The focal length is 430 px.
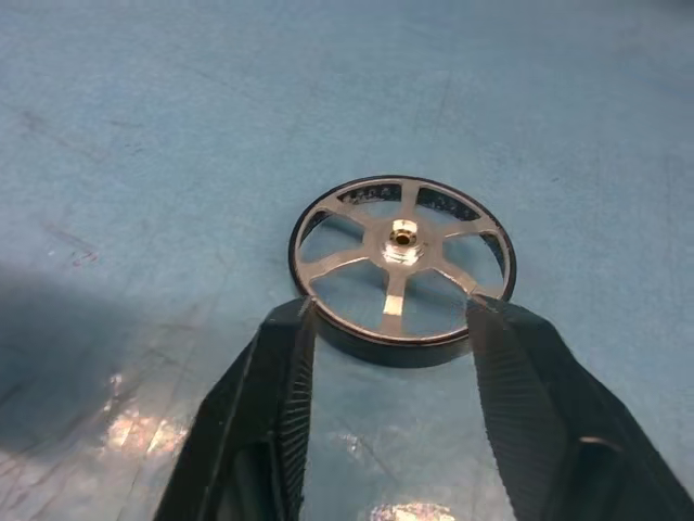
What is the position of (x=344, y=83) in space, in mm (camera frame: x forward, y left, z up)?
(236, -1, 99)

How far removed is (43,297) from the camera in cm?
16.5

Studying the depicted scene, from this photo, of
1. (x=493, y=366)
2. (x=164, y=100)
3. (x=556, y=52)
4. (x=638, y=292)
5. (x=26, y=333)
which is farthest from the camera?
(x=556, y=52)

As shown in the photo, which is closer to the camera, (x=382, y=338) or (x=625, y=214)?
(x=382, y=338)

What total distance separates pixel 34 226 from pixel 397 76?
196 millimetres

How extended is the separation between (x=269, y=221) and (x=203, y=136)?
0.060 m

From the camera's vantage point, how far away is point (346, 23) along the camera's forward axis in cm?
25.8

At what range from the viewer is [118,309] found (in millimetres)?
165

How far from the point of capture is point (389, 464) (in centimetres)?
14.1

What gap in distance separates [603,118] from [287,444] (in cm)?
26.6

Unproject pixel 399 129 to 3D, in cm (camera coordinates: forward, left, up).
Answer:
(22.4, -3.0, 7.0)

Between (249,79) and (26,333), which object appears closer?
(26,333)

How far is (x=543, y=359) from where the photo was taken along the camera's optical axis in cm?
6.9

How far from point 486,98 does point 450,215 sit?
3.93 inches

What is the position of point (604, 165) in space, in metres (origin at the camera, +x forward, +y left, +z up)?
(0.228, -0.140, 0.053)

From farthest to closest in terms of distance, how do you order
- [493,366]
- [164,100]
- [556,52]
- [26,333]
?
1. [556,52]
2. [164,100]
3. [26,333]
4. [493,366]

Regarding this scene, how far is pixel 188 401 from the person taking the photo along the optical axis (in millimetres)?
151

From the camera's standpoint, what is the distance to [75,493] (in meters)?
0.134

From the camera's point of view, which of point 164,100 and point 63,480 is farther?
point 164,100

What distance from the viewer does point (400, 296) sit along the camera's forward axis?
0.506 ft

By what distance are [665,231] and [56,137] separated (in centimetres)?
29.6

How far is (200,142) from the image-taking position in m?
0.206

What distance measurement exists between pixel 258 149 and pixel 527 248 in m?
0.134
